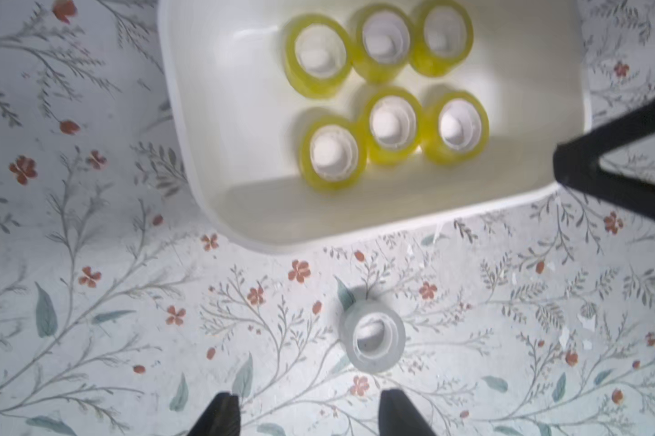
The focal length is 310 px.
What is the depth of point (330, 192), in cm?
23.1
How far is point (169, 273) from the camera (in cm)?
21.9
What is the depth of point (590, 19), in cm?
26.4
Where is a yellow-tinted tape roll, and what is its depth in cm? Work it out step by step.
Location: (443, 36)
Edges: (413, 36), (473, 39)
Span in pixels = √((473 − 413)² + (39 − 36)²) = 60 px
Real span ≈ 4.6 cm
Distance = focal length × real span ÷ span in pixels = 310 × 4.6 ÷ 60 = 23.8 cm
